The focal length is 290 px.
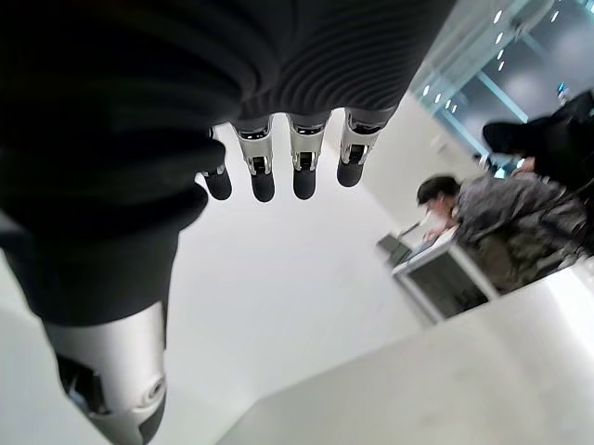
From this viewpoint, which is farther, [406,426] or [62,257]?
[406,426]

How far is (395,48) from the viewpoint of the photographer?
6.3 cm

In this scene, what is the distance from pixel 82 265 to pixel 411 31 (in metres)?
0.076

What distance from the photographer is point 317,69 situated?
68 millimetres

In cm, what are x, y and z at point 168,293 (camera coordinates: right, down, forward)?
(-2.5, 1.2, 6.5)

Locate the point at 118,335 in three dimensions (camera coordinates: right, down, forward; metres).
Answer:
(-0.031, 0.019, 0.056)

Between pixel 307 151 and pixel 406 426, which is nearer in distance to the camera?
pixel 307 151

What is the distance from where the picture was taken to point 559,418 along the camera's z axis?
0.236 metres

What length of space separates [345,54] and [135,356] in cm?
7.8

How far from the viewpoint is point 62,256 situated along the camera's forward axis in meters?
0.046

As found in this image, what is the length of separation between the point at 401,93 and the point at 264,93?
37mm

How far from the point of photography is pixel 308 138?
13.0 centimetres

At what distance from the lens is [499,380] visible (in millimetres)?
324

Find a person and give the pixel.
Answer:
[501, 209]

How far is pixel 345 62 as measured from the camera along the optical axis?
66mm

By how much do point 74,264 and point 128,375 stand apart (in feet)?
0.090

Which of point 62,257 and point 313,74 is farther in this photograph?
point 313,74

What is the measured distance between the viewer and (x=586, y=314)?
0.330 meters
